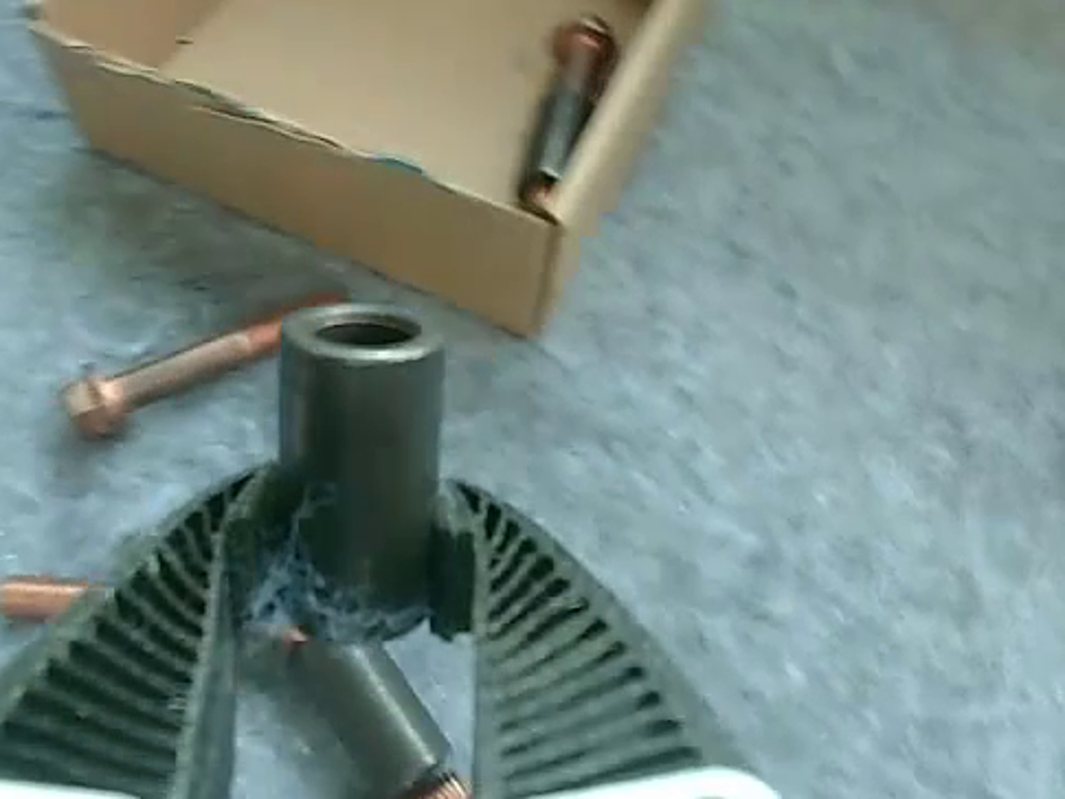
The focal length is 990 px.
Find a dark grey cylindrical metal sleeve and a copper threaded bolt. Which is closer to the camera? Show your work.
Dark grey cylindrical metal sleeve: at (359, 363), depth ≈ 9.9 cm
Copper threaded bolt: at (27, 598), depth ≈ 21.7 cm
Compare the depths: 9.9 < 21.7
Closer to the camera: dark grey cylindrical metal sleeve
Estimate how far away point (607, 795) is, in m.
0.075
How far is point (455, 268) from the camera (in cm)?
25.0
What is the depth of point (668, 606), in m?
0.223
